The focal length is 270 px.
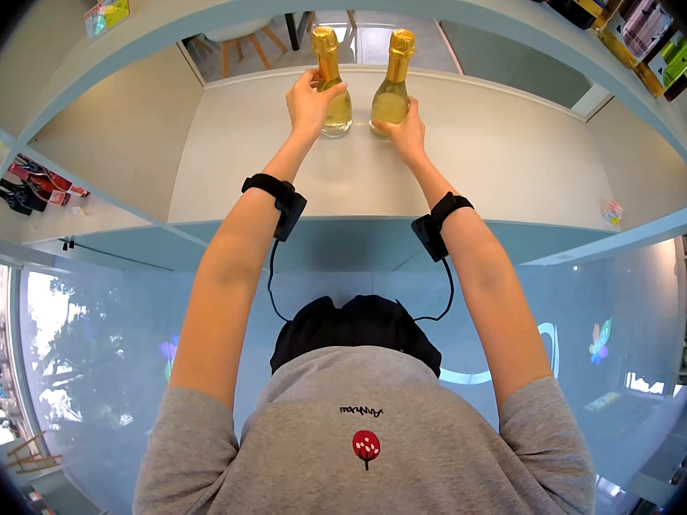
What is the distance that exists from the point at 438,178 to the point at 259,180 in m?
0.24

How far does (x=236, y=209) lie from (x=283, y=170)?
3.11 inches

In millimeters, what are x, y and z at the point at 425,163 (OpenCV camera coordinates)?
(120, -138, 356)

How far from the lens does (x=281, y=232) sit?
351 millimetres

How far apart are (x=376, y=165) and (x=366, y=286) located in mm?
926

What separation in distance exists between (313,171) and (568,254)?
4.414ft

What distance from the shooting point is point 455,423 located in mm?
170

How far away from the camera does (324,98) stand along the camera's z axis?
13.17 inches

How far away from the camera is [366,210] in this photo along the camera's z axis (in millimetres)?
467

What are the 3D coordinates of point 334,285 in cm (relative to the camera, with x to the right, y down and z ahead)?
(-4.5, 14.3, 134.4)

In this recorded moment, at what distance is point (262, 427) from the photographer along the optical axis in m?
0.17

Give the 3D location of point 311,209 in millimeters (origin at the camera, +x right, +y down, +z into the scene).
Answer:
(-57, -85, 466)

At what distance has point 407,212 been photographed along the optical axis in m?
0.47

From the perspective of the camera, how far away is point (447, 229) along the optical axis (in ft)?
1.04

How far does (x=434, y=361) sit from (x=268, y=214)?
351 millimetres

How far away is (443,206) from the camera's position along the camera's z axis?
317 mm

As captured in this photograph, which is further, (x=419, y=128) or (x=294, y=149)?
(x=419, y=128)

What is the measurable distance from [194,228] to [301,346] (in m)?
0.32

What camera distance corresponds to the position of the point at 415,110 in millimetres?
392
